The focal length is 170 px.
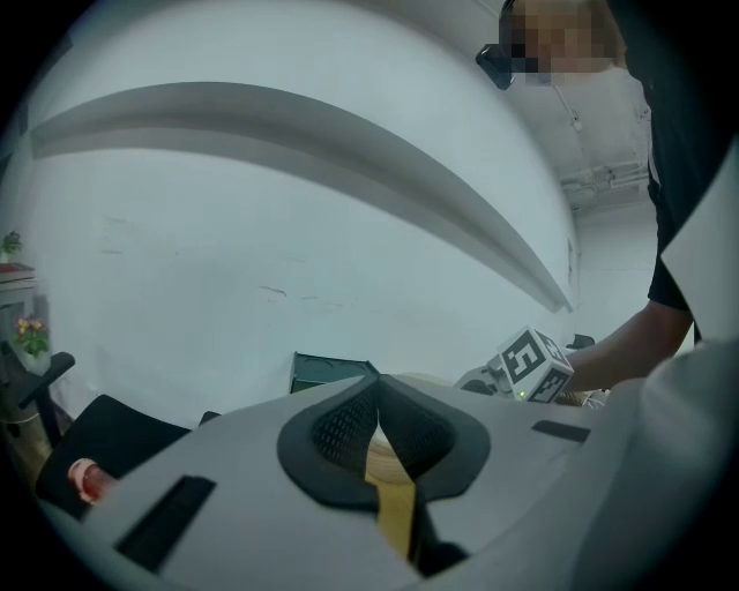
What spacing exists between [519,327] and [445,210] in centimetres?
103.1

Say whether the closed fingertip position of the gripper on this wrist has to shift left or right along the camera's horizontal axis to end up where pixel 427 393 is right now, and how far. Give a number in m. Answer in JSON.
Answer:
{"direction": "right", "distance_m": 0.021}

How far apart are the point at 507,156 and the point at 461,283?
790mm

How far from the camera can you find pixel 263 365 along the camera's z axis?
43.2cm

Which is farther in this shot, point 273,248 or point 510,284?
point 510,284

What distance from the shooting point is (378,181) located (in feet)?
1.78

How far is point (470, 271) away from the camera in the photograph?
2.470 feet

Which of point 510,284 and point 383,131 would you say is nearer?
point 383,131

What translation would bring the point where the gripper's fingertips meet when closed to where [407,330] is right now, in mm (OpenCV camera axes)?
(120, 87, 511)

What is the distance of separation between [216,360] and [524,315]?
1.74 meters

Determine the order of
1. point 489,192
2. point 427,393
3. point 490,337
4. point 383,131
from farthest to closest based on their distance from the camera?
1. point 490,337
2. point 489,192
3. point 383,131
4. point 427,393

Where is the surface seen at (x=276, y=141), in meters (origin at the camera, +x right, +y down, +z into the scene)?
(-0.295, -0.469, 0.397)

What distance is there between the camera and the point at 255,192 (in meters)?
0.40

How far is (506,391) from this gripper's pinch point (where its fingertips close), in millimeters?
206

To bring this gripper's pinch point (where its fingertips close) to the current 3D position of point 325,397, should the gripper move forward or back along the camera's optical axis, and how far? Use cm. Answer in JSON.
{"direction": "back", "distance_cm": 3.1}

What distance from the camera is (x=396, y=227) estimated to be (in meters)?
0.58

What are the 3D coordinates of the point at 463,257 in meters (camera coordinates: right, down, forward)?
(0.414, -0.157, 0.728)

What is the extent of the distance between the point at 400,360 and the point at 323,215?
558mm

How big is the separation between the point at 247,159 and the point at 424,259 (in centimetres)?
67.4

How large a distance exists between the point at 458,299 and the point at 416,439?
751 mm

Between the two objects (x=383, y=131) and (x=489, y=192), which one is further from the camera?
(x=489, y=192)

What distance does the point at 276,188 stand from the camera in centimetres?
41.9

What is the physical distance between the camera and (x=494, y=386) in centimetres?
20.9

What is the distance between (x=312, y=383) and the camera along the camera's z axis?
0.36 metres

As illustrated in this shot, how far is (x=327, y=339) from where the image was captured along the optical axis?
0.51 metres

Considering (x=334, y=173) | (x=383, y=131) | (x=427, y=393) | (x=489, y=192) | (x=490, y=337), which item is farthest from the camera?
(x=490, y=337)

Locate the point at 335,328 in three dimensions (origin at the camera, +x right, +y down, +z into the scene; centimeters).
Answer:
(-11.1, 10.9, 51.6)
